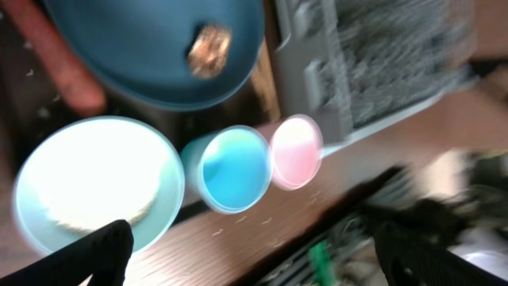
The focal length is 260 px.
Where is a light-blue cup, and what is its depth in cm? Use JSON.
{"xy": [226, 156], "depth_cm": 30.1}
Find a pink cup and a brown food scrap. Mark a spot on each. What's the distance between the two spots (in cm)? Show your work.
Pink cup: pixel (294, 136), depth ≈ 27.7 cm
Brown food scrap: pixel (207, 59), depth ≈ 28.6 cm
Difference in the image plane ≈ 12.8 cm
Depth difference = 28.6 - 27.7 = 0.9 cm
Straight-line distance = sqrt(difference in the image plane^2 + depth difference^2) = sqrt(12.8^2 + 0.9^2) = 12.8 cm
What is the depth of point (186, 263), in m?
0.294
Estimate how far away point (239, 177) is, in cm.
28.4
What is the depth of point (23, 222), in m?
0.176
